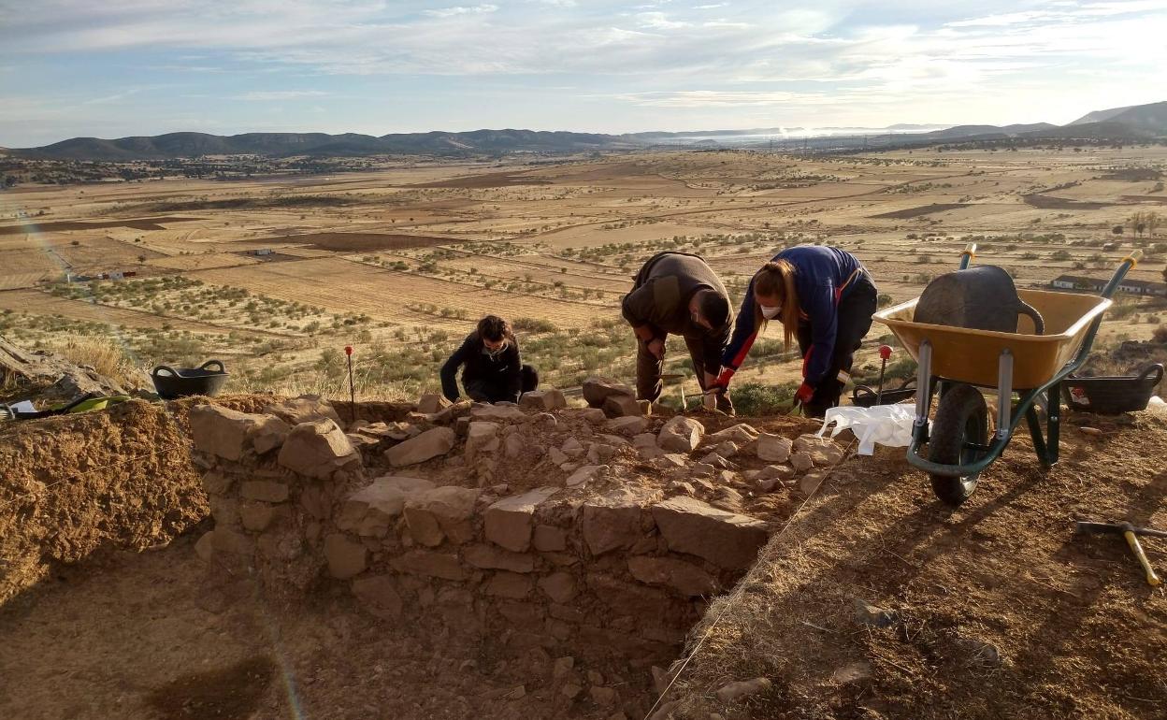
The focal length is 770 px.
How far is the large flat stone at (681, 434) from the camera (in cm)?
501.6
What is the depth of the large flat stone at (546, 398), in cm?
598.4
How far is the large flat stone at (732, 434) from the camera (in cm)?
507.4
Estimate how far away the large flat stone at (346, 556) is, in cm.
500.0
